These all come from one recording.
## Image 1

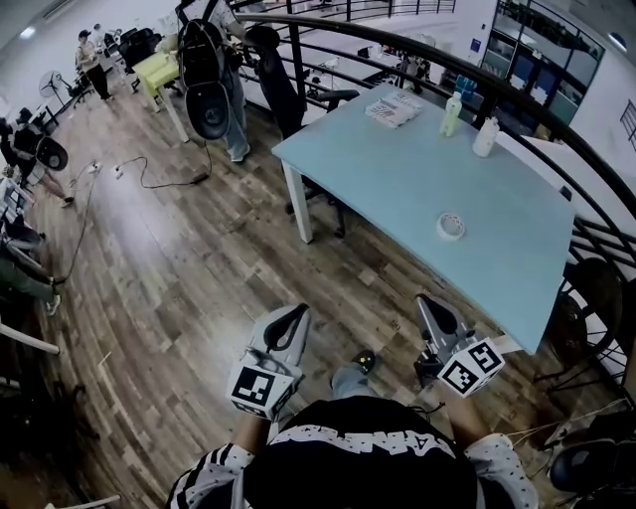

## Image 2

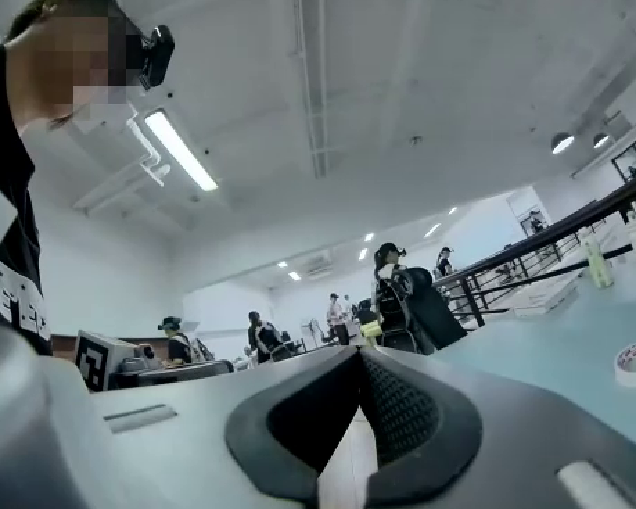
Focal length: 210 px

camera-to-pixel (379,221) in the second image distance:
3.32 meters.
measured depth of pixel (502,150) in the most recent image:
3.27 meters.
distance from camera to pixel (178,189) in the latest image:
2.81 meters.
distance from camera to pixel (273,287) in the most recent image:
5.65 meters.
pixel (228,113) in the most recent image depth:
2.08 meters.
